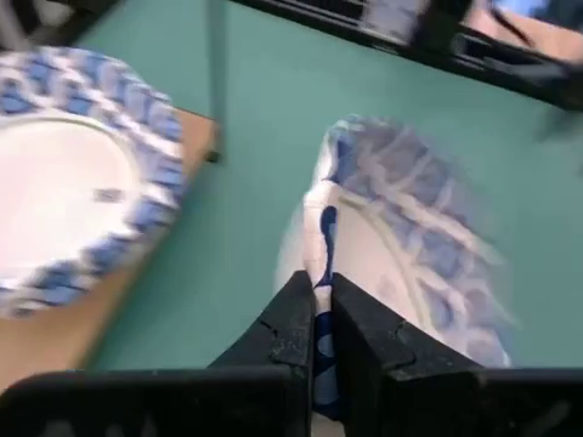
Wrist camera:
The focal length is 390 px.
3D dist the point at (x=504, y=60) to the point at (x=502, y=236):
22.5 cm
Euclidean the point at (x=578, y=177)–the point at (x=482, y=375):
46.8 cm
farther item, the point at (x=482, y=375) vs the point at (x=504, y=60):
the point at (x=504, y=60)
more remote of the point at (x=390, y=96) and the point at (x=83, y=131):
the point at (x=390, y=96)
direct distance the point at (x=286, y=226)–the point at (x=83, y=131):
17.0 cm
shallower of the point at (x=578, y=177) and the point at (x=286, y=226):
the point at (x=286, y=226)
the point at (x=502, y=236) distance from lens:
36.1 cm
